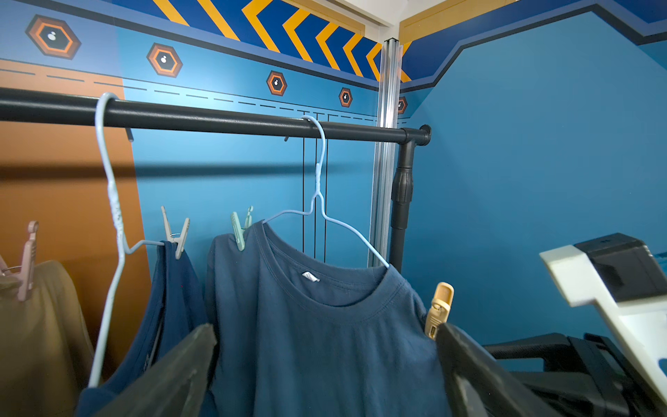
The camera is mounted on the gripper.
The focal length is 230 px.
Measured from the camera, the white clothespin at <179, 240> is 34.0 cm away.
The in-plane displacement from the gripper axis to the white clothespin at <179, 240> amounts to 21.4 cm to the left and 11.0 cm down.
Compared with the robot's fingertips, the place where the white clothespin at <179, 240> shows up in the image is higher.
